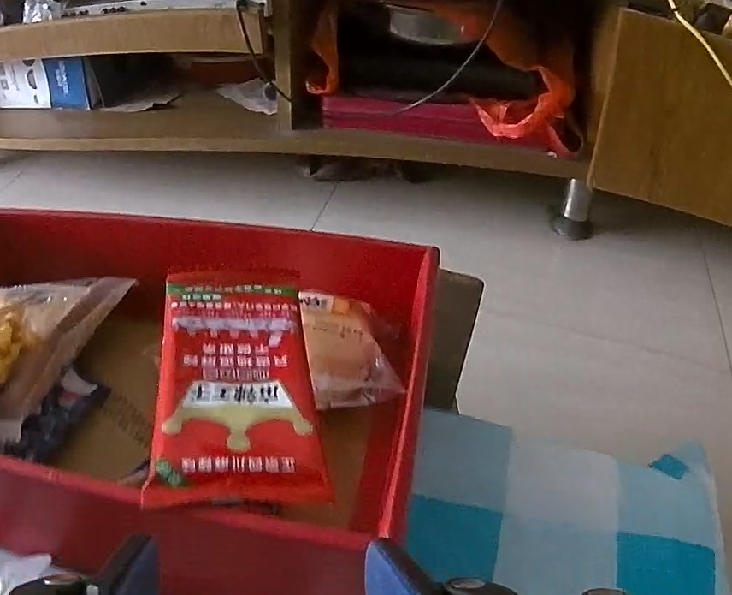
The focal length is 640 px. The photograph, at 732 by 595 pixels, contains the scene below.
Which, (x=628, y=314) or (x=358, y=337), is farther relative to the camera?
(x=628, y=314)

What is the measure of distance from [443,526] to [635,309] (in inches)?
24.46

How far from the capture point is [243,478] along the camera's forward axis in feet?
0.631

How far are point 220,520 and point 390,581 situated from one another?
0.089m

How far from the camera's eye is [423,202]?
0.945 m

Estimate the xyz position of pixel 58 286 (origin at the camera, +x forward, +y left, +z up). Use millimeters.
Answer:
(306, 159, 10)

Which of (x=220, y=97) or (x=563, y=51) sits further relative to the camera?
(x=220, y=97)

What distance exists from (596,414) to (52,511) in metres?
0.585

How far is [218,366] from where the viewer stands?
0.234m

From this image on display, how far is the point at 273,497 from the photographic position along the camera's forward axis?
0.619 feet

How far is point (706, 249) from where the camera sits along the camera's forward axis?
35.73 inches

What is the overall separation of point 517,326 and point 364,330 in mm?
495

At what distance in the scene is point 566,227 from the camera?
35.12 inches

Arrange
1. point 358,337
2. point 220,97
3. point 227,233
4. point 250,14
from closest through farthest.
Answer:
point 358,337 → point 227,233 → point 250,14 → point 220,97

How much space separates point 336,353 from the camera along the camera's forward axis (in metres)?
0.279

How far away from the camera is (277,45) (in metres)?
0.769

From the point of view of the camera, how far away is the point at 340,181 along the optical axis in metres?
0.980

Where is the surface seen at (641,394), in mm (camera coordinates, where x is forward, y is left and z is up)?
(678, -319, -98)

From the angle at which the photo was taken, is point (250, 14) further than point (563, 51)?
No

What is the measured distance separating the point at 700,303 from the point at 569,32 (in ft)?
1.348

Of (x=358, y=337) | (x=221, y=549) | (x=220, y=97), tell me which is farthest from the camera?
(x=220, y=97)

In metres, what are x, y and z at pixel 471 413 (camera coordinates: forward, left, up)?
(0.648, -0.111, -0.116)

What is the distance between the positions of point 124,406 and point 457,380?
7.21 inches
